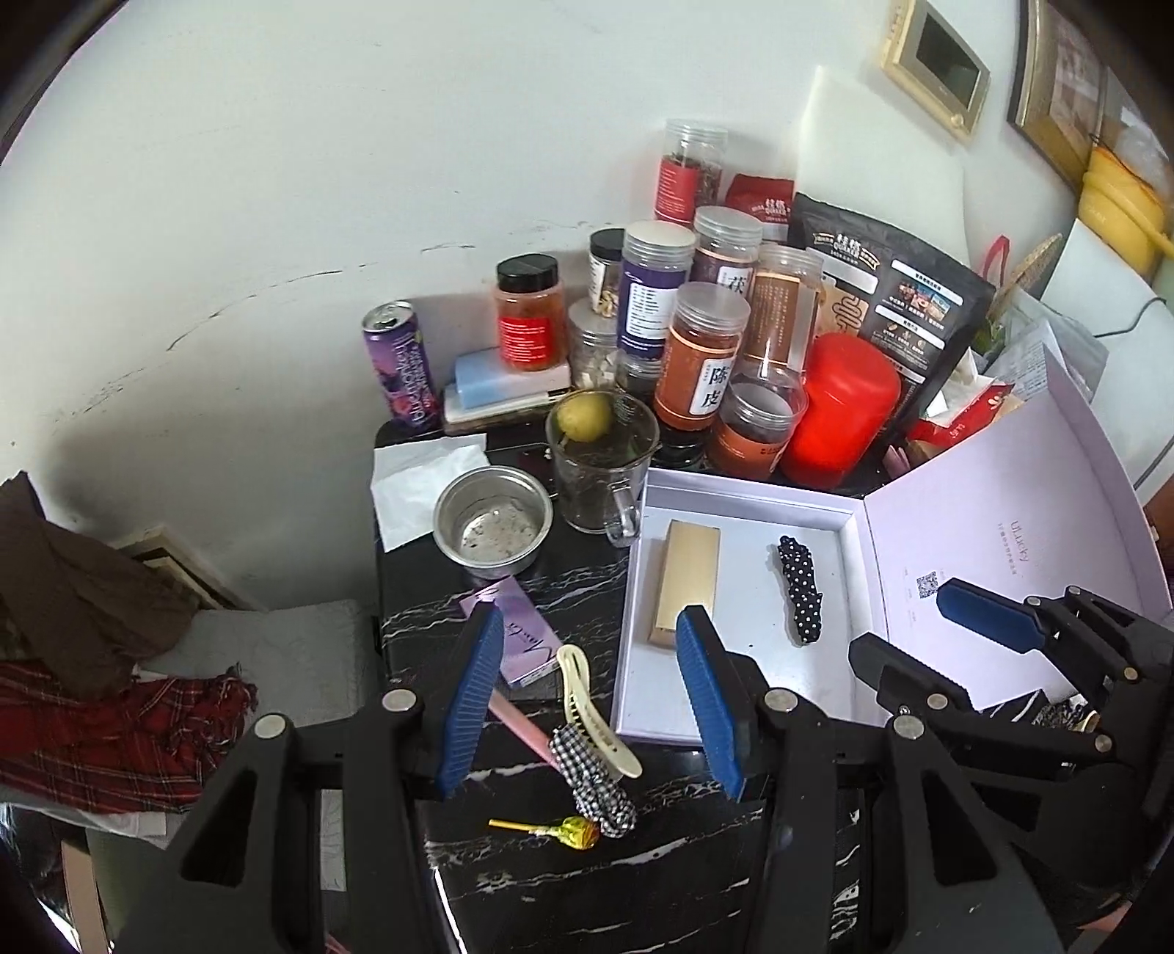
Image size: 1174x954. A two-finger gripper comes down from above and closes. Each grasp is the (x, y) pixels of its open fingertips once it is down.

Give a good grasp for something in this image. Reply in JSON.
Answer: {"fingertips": [[775, 591], [819, 590]]}

